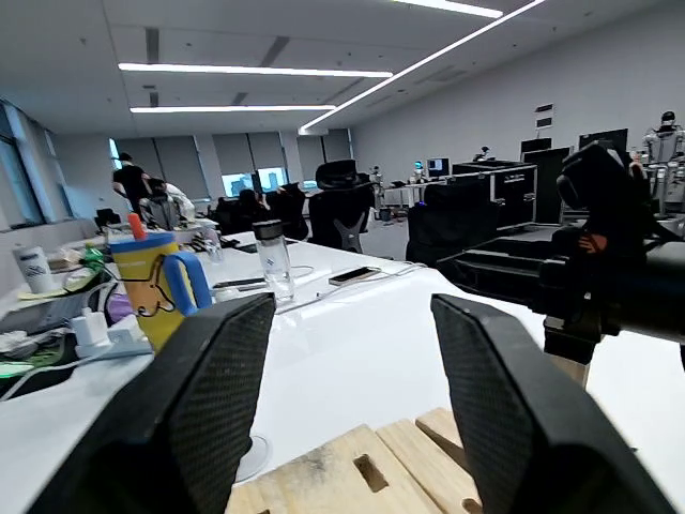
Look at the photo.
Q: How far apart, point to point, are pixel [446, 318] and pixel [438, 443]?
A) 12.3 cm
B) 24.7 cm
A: B
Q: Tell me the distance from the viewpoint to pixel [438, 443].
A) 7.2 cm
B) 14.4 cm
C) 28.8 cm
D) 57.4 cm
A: C
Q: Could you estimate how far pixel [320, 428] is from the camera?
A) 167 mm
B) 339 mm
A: B
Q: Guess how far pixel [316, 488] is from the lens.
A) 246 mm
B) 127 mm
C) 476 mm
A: A
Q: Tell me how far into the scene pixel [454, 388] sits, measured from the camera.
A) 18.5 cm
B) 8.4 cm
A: B
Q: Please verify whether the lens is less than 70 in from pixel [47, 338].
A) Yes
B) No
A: A
